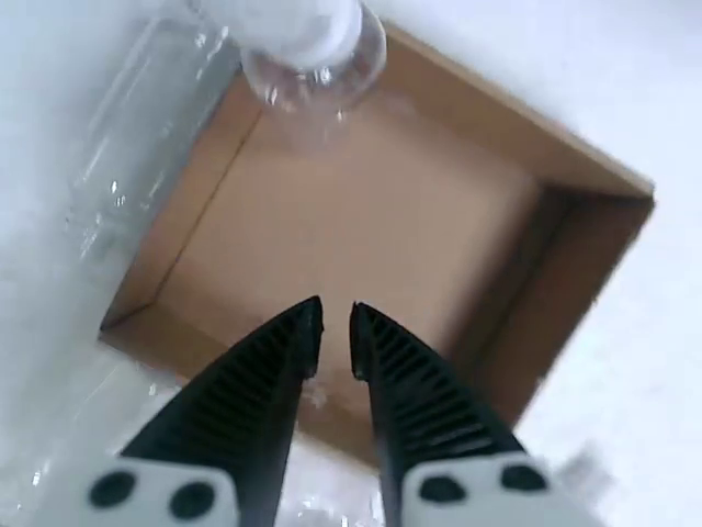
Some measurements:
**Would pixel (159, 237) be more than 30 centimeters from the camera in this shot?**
No.

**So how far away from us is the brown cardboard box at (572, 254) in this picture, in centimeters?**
22.6

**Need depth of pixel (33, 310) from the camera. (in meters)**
0.226

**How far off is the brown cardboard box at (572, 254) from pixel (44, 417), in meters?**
0.253

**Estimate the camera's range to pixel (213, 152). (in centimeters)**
20.4

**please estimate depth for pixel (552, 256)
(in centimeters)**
23.9

